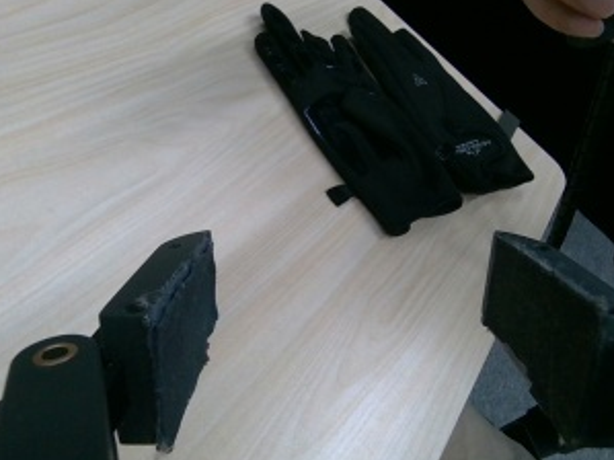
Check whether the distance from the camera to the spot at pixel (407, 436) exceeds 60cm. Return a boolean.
False

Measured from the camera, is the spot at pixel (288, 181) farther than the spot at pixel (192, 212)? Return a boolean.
True

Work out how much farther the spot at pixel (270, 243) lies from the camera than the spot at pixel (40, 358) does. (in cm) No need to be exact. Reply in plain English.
Estimated 21cm.

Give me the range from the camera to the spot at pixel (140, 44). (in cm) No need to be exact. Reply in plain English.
Depth: 31cm.

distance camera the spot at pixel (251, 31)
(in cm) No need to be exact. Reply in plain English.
Close to 36cm.

